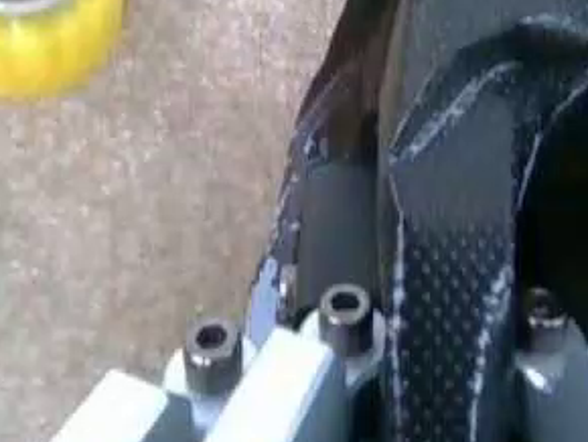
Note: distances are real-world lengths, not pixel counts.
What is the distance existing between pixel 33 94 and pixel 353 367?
0.349 metres

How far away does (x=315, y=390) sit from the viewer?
81 millimetres

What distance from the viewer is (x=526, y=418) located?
0.312ft

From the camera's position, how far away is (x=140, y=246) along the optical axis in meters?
0.389

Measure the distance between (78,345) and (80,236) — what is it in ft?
0.154

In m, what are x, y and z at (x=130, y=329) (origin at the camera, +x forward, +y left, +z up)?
(0.375, 0.089, -0.044)

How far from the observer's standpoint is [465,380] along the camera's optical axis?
89 mm

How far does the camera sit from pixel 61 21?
373 millimetres

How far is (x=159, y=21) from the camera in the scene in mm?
433

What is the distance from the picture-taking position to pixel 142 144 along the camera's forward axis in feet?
1.336

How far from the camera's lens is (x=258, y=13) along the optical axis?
45.3 centimetres

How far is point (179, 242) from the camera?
1.299 feet

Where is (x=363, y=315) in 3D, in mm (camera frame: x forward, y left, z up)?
(96, -10, -10)

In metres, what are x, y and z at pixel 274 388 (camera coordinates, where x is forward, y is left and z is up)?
(0.081, 0.002, -0.015)
